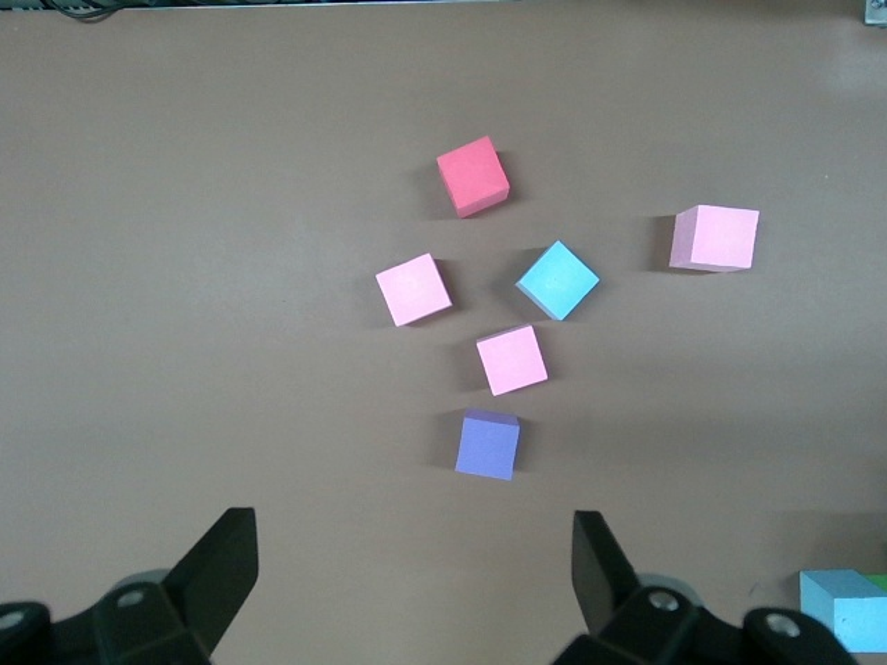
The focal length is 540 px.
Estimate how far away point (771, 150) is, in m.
0.603
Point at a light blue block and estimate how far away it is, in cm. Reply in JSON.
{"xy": [841, 599], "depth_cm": 56.9}
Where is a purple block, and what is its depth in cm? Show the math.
Position in the image: (713, 241)
Edge pixels: (674, 234), (752, 243)
Size in pixels = √((752 − 674)² + (243 − 234)²) = 79 px
Real size ≈ 7.9 cm
Depth = focal length × real size / size in pixels = 540 × 7.9 / 79 = 54.0 cm
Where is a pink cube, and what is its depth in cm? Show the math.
Position in the image: (473, 173)
Edge pixels: (461, 148), (486, 206)
Size in pixels = √((486 − 461)² + (206 − 148)²) = 63 px
Real size ≈ 6.6 cm
Depth = focal length × real size / size in pixels = 540 × 6.6 / 63 = 56.6 cm
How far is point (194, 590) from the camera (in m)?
0.116
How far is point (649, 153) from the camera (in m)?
0.611
